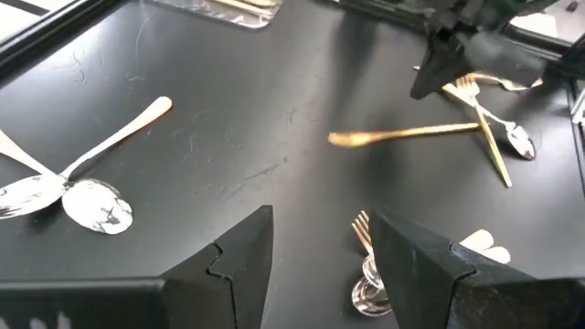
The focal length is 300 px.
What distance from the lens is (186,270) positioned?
60 millimetres

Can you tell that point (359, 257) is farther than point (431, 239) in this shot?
Yes

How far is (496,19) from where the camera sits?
256 millimetres

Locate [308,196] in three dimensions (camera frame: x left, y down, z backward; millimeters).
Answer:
(-14, 32, -317)

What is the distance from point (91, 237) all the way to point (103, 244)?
0.014m

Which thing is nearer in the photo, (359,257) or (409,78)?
(359,257)

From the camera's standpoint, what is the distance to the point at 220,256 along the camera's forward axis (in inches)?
2.63

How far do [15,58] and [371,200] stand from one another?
48.0 centimetres

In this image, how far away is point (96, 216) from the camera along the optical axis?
10.82 inches

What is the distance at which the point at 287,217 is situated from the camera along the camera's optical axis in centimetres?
30.2

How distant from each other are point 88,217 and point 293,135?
0.740 feet

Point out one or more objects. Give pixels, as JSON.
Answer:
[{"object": "fork", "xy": [362, 229]}]

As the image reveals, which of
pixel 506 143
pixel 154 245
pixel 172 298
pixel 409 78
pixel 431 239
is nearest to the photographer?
pixel 172 298

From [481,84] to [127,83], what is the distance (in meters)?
0.503

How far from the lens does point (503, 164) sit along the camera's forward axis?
1.184 feet

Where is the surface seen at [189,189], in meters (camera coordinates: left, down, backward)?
(0.110, 0.023, -0.309)

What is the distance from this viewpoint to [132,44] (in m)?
0.420

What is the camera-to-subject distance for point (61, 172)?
0.306m
